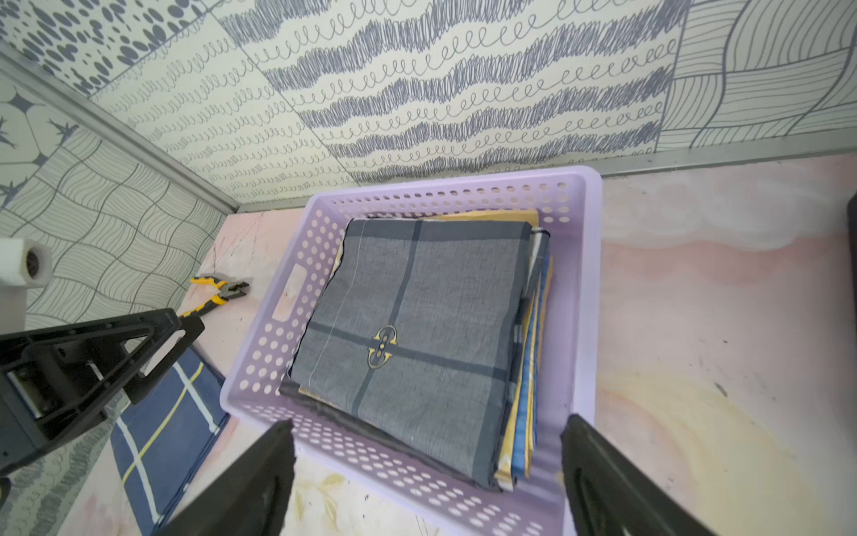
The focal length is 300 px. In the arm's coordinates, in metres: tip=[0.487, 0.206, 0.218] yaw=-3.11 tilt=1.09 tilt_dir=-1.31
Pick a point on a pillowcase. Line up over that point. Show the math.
Pillowcase: pixel (418, 334)
Where the gripper would land: (513, 456)
Gap right in the picture ≈ -0.070 m
Gap up in the picture ≈ 0.090 m
Picture right, in the arm's axes = (cos(yaw), sin(yaw)) = (cos(-3.11), sin(-3.11)) = (-1.000, -0.032)
Picture up, in the arm's axes = (-sin(yaw), cos(yaw)) = (0.032, -1.000)
Move = gap right · picture right + gap up · picture up = -0.070 · (-1.000, -0.032) + 0.090 · (0.032, -1.000) = (0.073, -0.088) m
Target = tip + move = (0.487, 0.206) + (0.073, -0.088) = (0.560, 0.118) m
Distance to move = √(0.073² + (-0.088)²) = 0.114 m
Already lined up (within 0.02 m)? 0.114 ≥ 0.02, so no
